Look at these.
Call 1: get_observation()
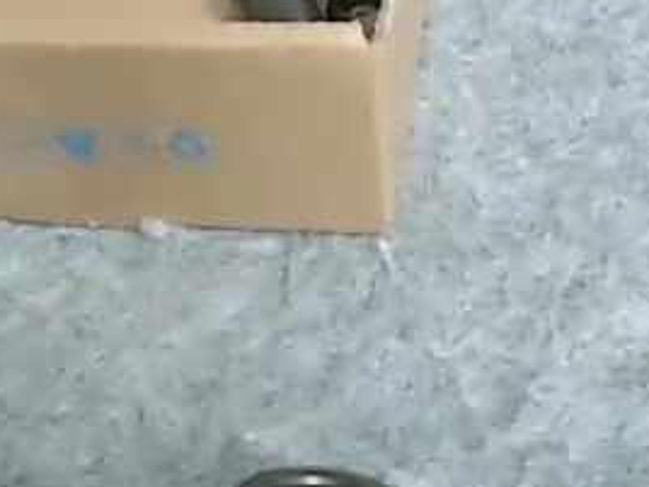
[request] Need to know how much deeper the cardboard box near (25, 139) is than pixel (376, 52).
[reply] 29 mm.
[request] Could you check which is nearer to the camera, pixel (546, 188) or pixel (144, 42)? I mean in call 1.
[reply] Pixel (144, 42).
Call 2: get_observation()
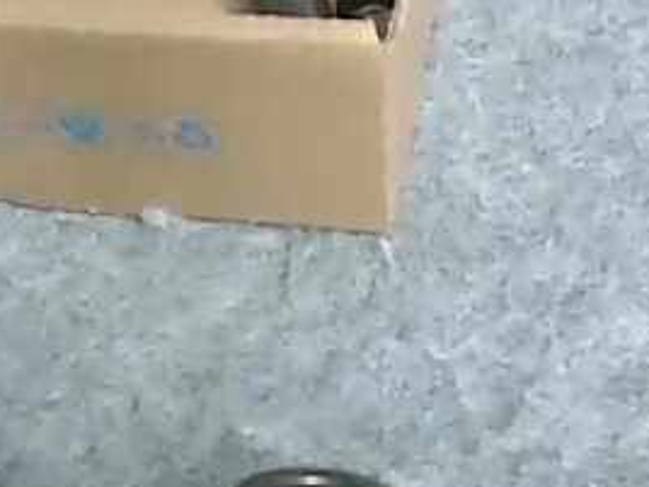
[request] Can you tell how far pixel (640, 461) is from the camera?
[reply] 188 mm.
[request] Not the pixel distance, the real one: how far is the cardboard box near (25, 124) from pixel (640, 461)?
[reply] 134 mm.
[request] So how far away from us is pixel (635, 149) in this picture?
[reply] 237 mm.
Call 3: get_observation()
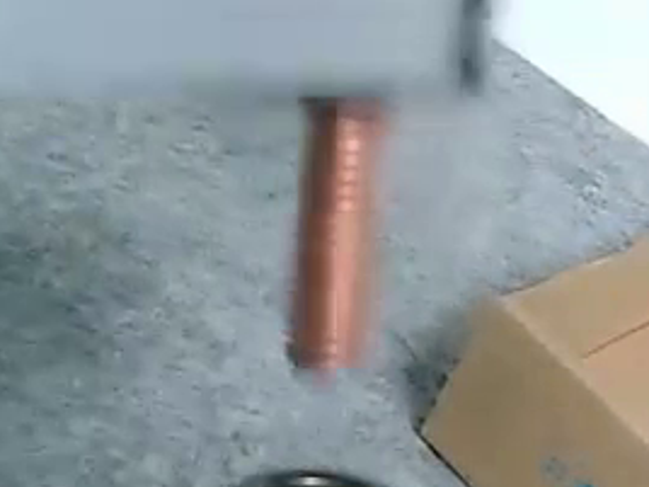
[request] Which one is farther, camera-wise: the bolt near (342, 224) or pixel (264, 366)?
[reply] Pixel (264, 366).
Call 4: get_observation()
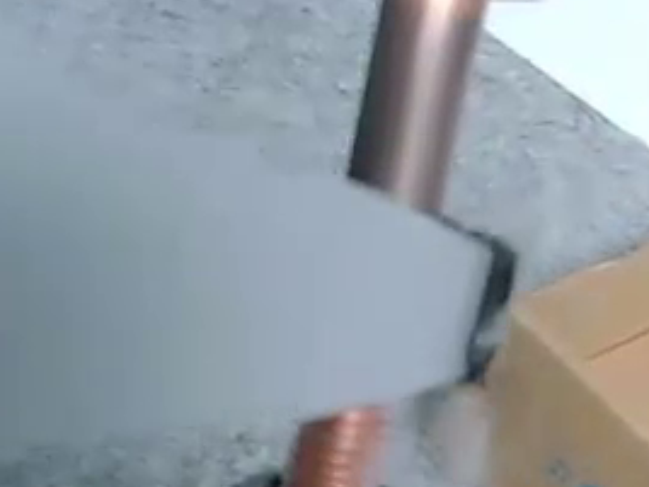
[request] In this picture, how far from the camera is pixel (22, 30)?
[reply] 385 mm.
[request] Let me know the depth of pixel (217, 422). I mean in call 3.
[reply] 269 mm.
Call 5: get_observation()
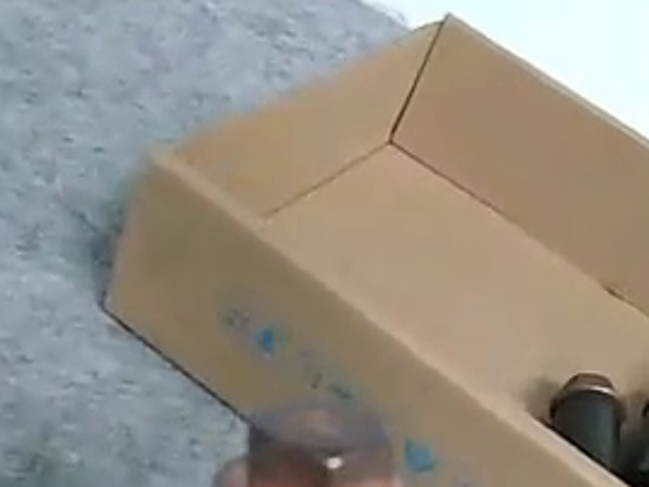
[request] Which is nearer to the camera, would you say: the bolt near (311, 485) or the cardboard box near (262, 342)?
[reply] The bolt.
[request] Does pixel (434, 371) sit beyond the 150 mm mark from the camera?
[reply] Yes.
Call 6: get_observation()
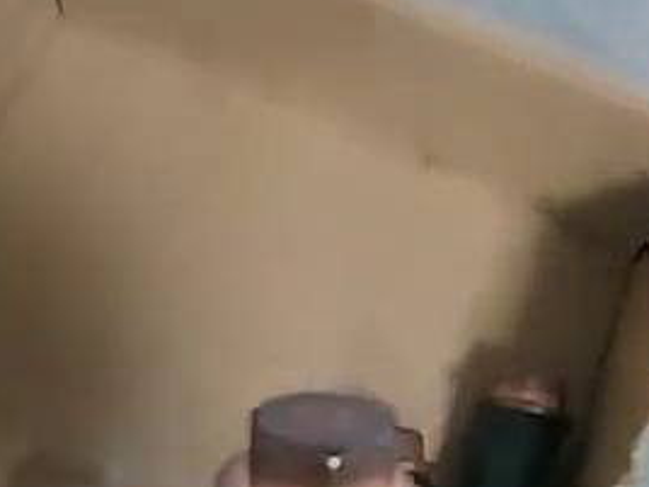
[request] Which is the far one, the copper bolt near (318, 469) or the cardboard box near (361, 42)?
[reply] The cardboard box.
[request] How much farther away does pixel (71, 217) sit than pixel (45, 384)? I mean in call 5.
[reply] 50 mm.
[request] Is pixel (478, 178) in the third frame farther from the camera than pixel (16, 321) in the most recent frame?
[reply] Yes.
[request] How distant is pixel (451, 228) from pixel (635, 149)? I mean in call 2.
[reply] 45 mm.
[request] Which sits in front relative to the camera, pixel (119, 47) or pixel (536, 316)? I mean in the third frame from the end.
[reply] Pixel (536, 316).
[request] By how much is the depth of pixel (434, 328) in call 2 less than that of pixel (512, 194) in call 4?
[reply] 197 mm.
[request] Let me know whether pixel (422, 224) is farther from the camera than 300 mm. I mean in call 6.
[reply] No.
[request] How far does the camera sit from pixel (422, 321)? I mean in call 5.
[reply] 316 mm.
